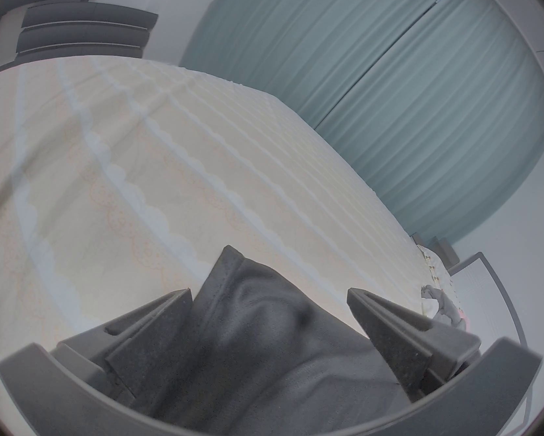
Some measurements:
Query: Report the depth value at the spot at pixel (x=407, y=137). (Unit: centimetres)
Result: Around 96.8 centimetres.
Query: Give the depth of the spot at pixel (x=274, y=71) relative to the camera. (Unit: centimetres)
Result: It's about 108.7 centimetres away.
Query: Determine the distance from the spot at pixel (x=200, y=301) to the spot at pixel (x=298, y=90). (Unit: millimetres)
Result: That's roughly 1464 millimetres.
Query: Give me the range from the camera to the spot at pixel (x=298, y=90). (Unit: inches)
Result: 43.5 inches or so.
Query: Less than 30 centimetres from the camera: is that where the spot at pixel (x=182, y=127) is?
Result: Yes
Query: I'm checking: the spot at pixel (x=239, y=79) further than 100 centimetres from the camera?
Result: Yes
